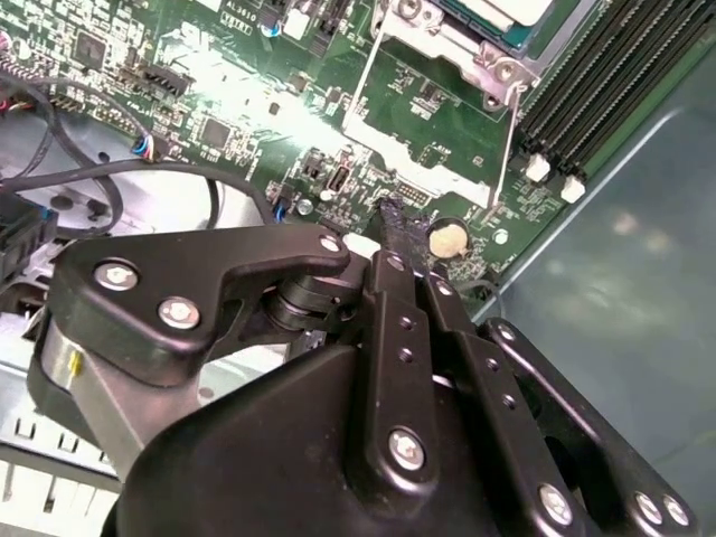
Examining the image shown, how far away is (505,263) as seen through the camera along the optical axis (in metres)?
0.238

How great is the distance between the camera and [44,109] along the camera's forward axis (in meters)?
0.188

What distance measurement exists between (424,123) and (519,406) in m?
0.145

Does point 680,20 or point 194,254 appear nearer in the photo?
point 194,254

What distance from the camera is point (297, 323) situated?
110 mm

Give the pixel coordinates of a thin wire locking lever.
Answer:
(514, 128)

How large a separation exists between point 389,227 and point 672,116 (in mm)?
134

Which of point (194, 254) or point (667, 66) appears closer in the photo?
point (194, 254)

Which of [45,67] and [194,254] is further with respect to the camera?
[45,67]

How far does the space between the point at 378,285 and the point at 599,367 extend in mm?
108

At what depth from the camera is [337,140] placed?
0.203 metres

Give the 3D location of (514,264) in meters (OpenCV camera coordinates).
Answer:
(0.084, -0.001, 0.237)

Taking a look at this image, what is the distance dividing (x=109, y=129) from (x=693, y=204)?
0.827 feet

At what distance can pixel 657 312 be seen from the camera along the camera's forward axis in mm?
152

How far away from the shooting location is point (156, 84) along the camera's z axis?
185 millimetres

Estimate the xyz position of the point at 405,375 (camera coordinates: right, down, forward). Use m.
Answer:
(0.009, 0.019, 0.077)

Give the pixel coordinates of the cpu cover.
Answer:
(453, 47)

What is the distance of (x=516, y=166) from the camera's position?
0.190 meters

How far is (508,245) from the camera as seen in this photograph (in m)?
0.232

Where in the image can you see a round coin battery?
[448,237]
